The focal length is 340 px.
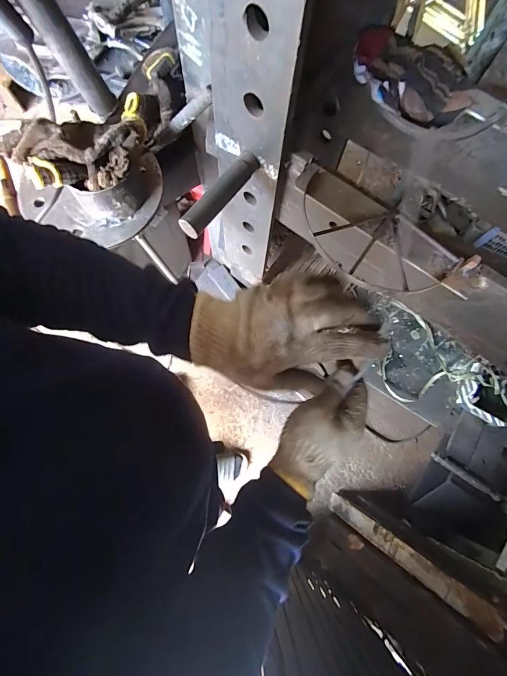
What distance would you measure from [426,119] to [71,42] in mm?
554

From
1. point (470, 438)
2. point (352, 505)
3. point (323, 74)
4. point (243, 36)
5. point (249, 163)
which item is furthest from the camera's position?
point (352, 505)

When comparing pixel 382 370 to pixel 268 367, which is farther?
pixel 382 370

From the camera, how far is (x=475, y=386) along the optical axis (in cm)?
90.6

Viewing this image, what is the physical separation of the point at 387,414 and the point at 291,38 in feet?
4.098

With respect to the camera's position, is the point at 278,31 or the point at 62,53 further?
the point at 62,53

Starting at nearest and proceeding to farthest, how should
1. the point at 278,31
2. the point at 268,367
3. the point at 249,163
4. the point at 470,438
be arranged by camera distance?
the point at 268,367
the point at 278,31
the point at 249,163
the point at 470,438

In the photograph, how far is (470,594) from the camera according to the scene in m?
0.713

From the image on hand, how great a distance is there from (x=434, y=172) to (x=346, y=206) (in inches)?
12.50

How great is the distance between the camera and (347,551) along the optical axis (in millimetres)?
1041

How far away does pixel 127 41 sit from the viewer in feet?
2.299

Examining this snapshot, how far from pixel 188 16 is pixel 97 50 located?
353mm

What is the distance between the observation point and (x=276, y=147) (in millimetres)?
483

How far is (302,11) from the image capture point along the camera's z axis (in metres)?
0.316

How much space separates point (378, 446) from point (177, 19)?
130.7 centimetres

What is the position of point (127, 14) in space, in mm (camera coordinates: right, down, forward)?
(-266, -684, 717)

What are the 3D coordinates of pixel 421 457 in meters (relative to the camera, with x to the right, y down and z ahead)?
(0.619, 0.440, 1.254)

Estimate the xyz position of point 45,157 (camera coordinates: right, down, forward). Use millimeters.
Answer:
(-297, -258, 485)

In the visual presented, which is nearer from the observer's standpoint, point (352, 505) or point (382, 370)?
point (382, 370)

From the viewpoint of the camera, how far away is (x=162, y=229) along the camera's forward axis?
3.546 ft

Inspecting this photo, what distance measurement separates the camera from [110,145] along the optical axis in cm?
50.3

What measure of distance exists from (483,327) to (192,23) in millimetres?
635

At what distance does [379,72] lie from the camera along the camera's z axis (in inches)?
19.79
